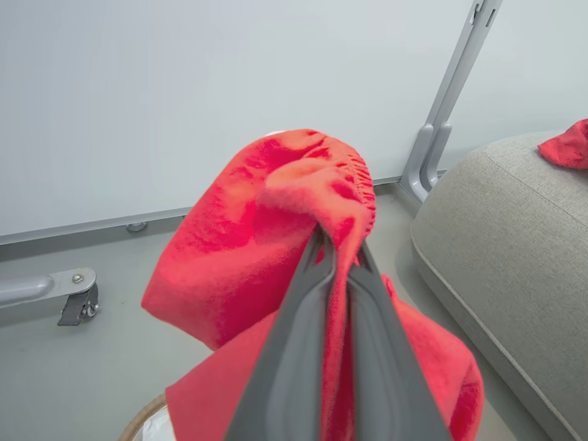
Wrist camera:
what is distance of the surface at (576, 145) to the camera
Use cm. Just the number. Answer: 35.7
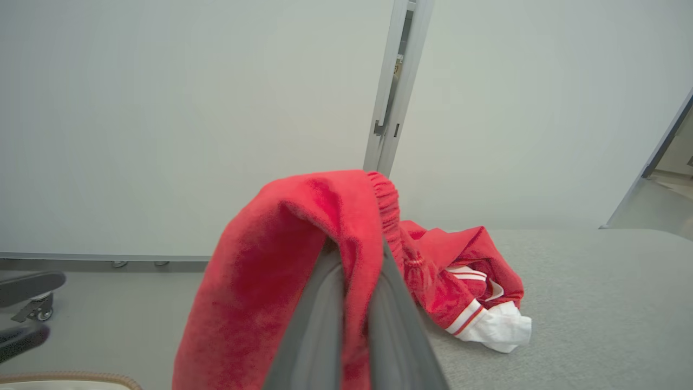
what is distance of the surface at (474, 266) to the camera
Use cm. Just the number. Answer: 31.5
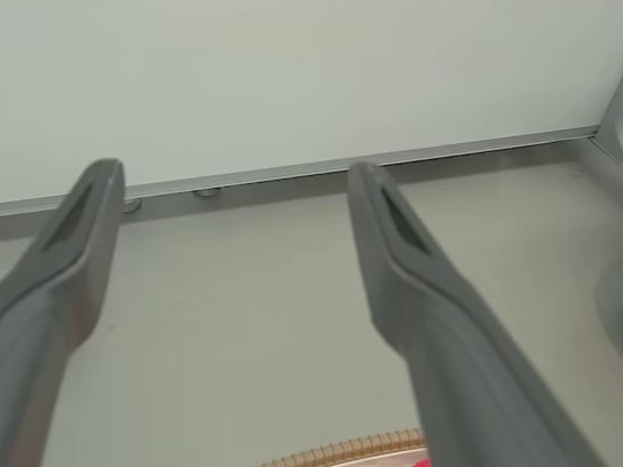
what is distance of the surface at (599, 79) to the camera
Use cm. Just the number. Answer: 75.1
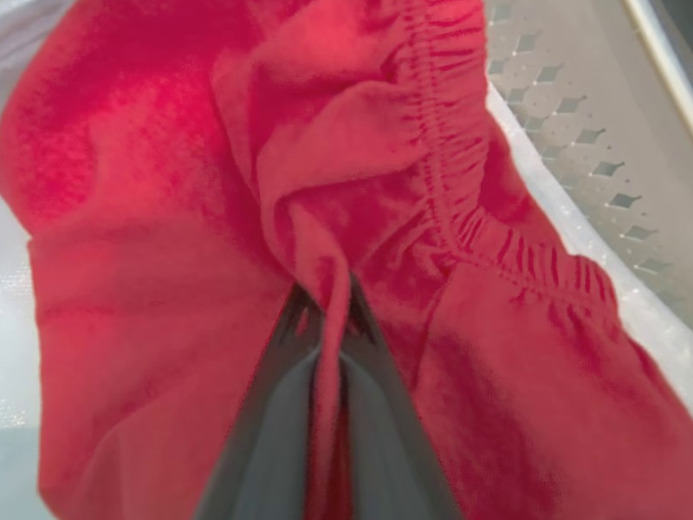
what is distance of the surface at (624, 270) to the camera
Use cm. Just the number. Answer: 15.6
